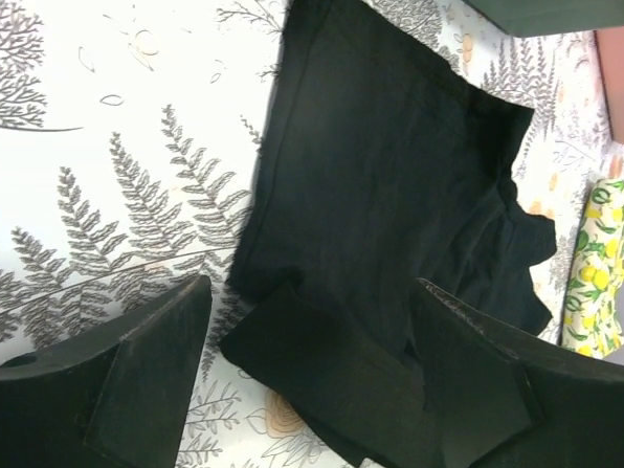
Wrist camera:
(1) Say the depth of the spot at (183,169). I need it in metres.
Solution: 0.141 meters
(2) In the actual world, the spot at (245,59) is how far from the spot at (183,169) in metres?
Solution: 0.047 meters
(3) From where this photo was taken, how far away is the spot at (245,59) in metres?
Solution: 0.151 meters
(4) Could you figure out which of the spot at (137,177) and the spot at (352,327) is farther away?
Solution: The spot at (352,327)
